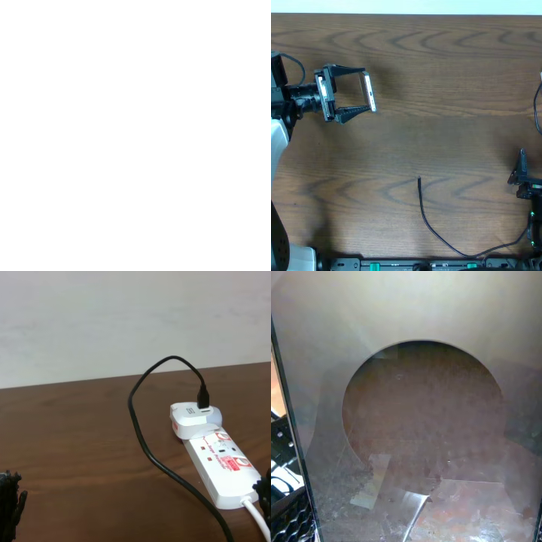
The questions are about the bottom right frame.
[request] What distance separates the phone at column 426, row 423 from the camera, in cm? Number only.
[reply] 7.8
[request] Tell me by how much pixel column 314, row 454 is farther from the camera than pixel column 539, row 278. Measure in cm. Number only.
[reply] 2.5
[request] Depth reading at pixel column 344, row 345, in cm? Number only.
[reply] 7.1
